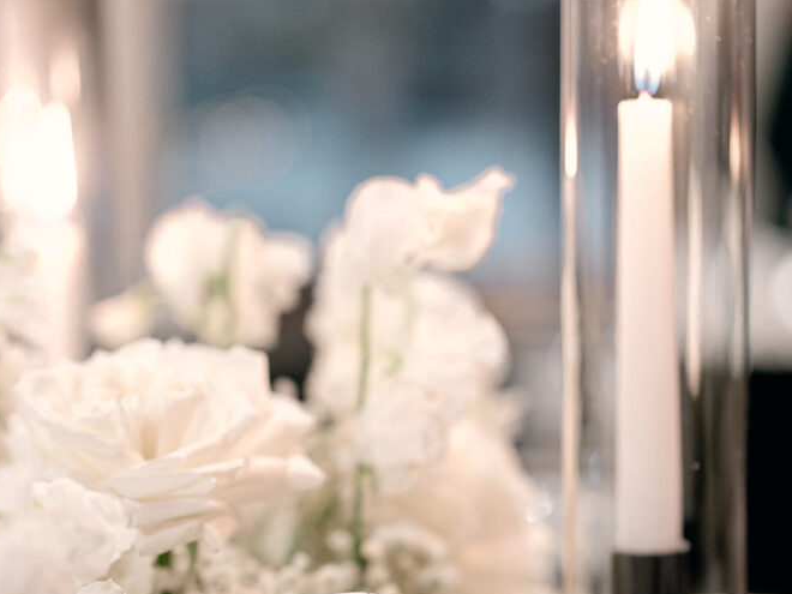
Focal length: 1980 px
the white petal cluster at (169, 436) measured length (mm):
90
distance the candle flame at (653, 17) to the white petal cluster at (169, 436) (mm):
200
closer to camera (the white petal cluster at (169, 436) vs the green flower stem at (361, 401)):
white petal cluster
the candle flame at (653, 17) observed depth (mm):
619
